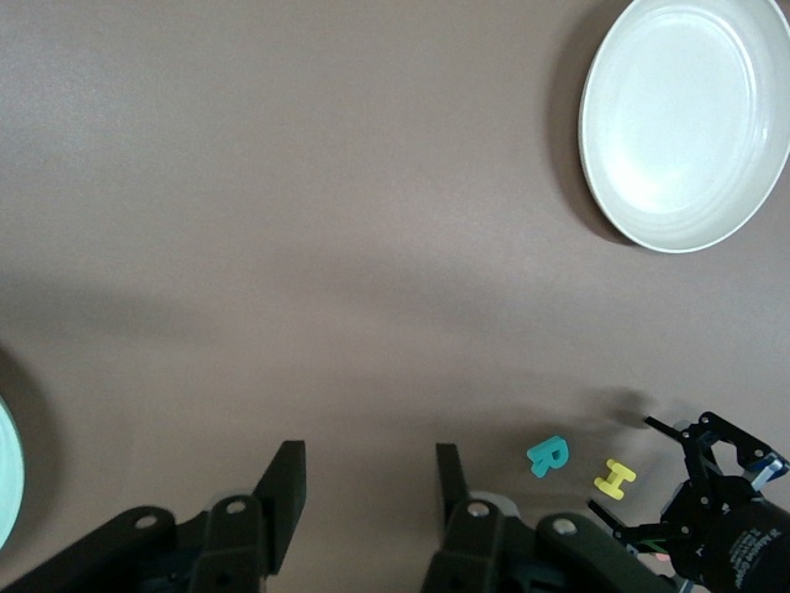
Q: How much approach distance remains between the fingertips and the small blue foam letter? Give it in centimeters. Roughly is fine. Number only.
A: 24
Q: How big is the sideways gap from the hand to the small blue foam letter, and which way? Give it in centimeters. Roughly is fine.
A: right by 14
